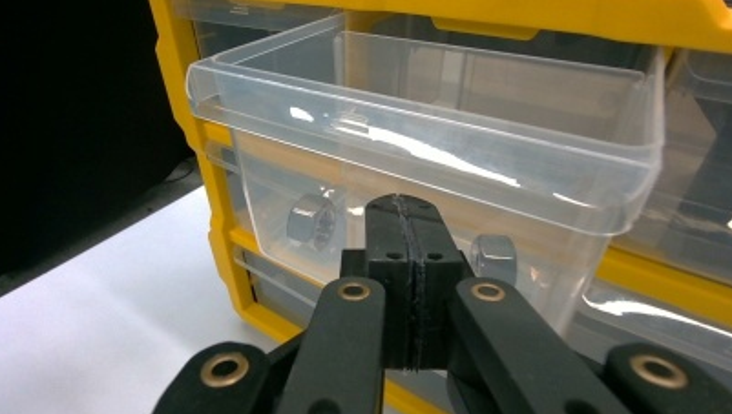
Query: Estimate how far from the lens the spot at pixel 356,283 is. Answer in inches.
Result: 3.0 inches
Query: In this picture, how far from the camera is the spot at pixel 700,82? Answer in inches.
Result: 4.7 inches
Query: How far is the spot at pixel 99,296 away from the spot at pixel 700,82? Answer in inches.
Result: 20.0 inches
